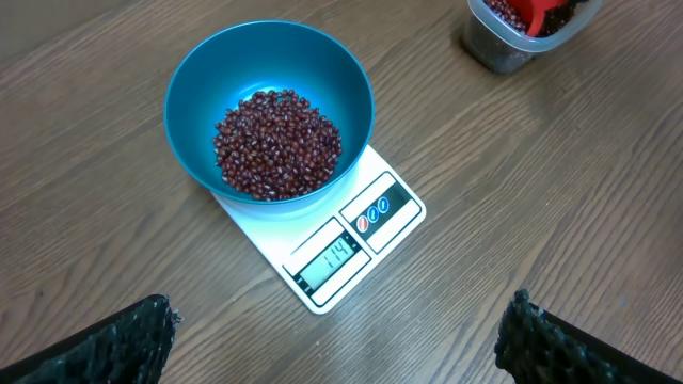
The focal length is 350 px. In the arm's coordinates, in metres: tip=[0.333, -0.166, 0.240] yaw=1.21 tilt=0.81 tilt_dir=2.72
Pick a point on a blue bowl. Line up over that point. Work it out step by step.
Blue bowl: pixel (192, 98)
Going straight down, the gripper lands at: (322, 317)
Error right in the image: about -0.120 m
Error up in the image: about 0.177 m
Image right, in the arm's axes = (cos(yaw), sin(yaw)) = (cos(1.21), sin(1.21)) = (0.353, 0.936)
Image up, in the arm's axes = (-sin(yaw), cos(yaw)) = (-0.936, 0.353)
Move = error right * image right + error up * image up = -0.120 * (0.353, 0.936) + 0.177 * (-0.936, 0.353) = (-0.208, -0.050) m
New position = tip + move = (0.333, -0.166) + (-0.208, -0.050) = (0.125, -0.216) m
Length of the move = sqrt((-0.208)^2 + (-0.050)^2) = 0.214 m
Lined up already (within 0.02 m)? 0.214 >= 0.02, so no
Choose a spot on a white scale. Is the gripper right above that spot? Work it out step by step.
White scale: pixel (344, 254)
Going straight down, the gripper lands at: (322, 317)
Error right in the image: about 0.018 m
Error up in the image: about 0.057 m
Image right, in the arm's axes = (cos(yaw), sin(yaw)) = (cos(1.21), sin(1.21)) = (0.353, 0.936)
Image up, in the arm's axes = (-sin(yaw), cos(yaw)) = (-0.936, 0.353)
Move = error right * image right + error up * image up = 0.018 * (0.353, 0.936) + 0.057 * (-0.936, 0.353) = (-0.047, 0.037) m
New position = tip + move = (0.333, -0.166) + (-0.047, 0.037) = (0.286, -0.129) m
Length of the move = sqrt((-0.047)^2 + 0.037^2) = 0.060 m
Lined up (within 0.02 m)? 0.060 >= 0.02, so no
